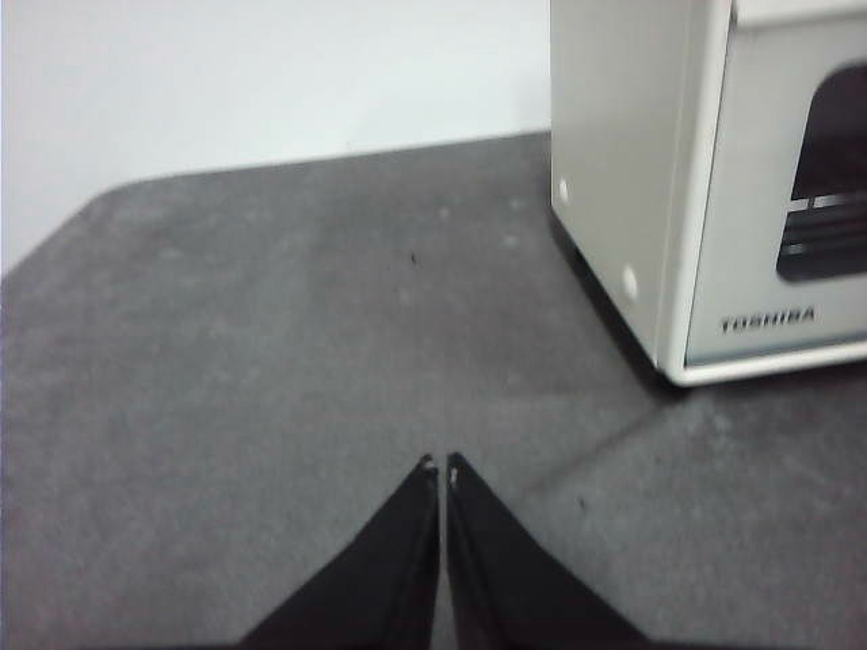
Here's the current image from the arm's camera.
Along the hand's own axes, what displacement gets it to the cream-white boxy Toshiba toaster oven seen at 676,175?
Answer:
Right 8.6 cm, then up 4.4 cm, then forward 11.8 cm
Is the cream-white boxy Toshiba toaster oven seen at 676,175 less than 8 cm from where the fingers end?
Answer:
No
